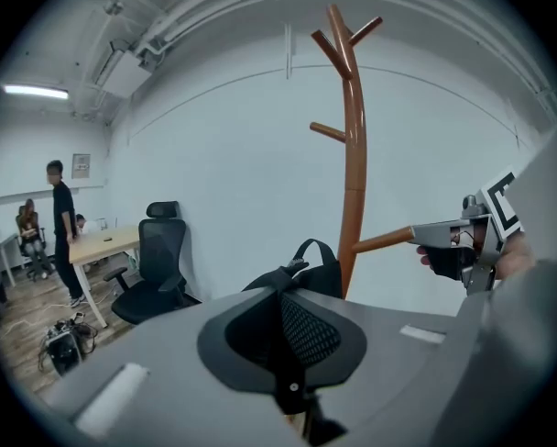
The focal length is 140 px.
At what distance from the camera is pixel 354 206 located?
0.618ft

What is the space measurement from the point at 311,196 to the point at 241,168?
1.675 feet

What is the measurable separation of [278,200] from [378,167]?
25.03 inches

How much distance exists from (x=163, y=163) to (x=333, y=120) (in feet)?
5.157

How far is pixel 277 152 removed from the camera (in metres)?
0.805

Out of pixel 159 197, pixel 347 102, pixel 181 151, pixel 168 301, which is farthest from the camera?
pixel 159 197

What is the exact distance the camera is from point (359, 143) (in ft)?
0.545

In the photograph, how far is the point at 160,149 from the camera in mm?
1099

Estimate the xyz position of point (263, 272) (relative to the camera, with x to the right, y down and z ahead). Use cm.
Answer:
(-11.0, 35.4, 97.2)

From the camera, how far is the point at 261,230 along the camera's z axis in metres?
0.925

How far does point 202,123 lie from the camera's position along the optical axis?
0.911 metres

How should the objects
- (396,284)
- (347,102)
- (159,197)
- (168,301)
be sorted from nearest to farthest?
1. (347,102)
2. (396,284)
3. (168,301)
4. (159,197)

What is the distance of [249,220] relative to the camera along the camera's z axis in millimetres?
936

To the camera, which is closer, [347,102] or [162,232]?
[347,102]

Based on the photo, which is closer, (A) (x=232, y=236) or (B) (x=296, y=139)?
(B) (x=296, y=139)

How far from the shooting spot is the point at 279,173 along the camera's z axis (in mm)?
825

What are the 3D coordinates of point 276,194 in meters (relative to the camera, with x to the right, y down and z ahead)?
(-0.014, -0.185, 0.855)

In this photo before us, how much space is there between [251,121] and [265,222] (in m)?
0.706

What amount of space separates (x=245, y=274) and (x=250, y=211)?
1.635 feet

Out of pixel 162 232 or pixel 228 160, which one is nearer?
pixel 228 160

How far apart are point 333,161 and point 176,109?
5.269 ft

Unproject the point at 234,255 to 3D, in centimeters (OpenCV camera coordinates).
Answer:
(-34.2, 24.8, 102.5)

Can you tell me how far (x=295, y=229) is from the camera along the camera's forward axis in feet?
2.817
